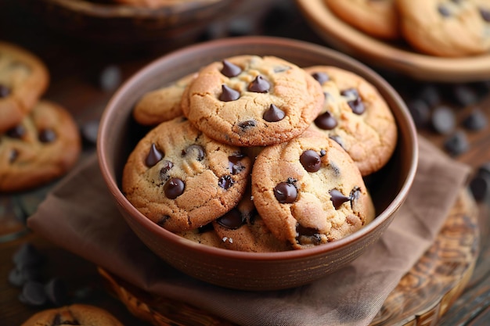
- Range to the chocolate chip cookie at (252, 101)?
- 39 centimetres
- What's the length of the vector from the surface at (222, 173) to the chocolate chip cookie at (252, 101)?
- 4 centimetres
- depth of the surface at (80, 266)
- 46 centimetres
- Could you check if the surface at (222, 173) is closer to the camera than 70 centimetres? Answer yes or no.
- Yes
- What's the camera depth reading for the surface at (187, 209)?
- 38 centimetres
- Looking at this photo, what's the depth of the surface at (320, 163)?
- 38 centimetres
